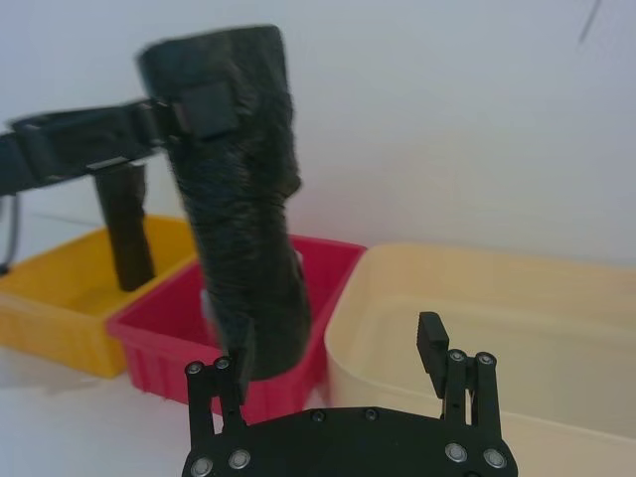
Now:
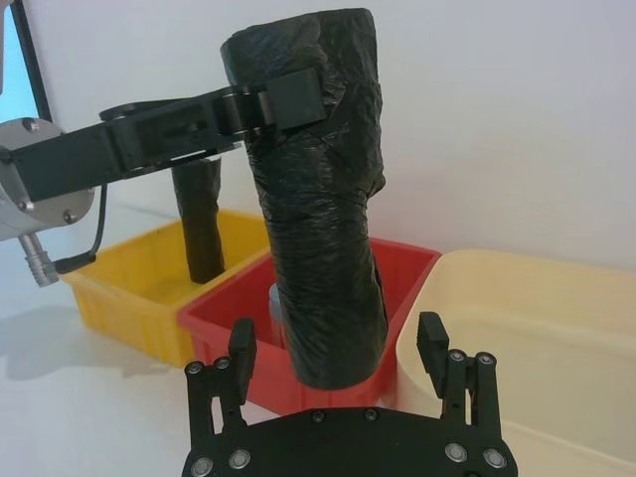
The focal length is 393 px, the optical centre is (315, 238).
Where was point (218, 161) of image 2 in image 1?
[142, 166]
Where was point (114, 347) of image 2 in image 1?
[36, 364]
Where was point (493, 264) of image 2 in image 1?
[412, 256]
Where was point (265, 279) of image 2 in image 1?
[196, 282]
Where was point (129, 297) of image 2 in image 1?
[51, 310]
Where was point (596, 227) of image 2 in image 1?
[496, 218]
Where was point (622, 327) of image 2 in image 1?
[520, 304]
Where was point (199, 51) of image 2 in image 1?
[116, 51]
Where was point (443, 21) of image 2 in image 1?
[358, 32]
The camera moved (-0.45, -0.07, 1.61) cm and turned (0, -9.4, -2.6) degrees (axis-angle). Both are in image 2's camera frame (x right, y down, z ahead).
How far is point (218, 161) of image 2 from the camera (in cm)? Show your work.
In image 1: (142, 166)
Lens distortion: small
With the camera's turn undone = (142, 166) rotated by (0, 9.4, 2.6) degrees = (218, 164)
Disparity in y = 164 − 161 = 3 px, too small to triangulate
Estimated depth ≈ 46.9 cm
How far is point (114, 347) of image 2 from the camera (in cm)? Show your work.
In image 1: (36, 364)
Lens distortion: small
With the camera's turn undone = (36, 364) rotated by (0, 9.4, 2.6) degrees = (119, 342)
Disparity in x = 119 − 114 = 5 px, too small to triangulate
Estimated depth ≈ 39.8 cm
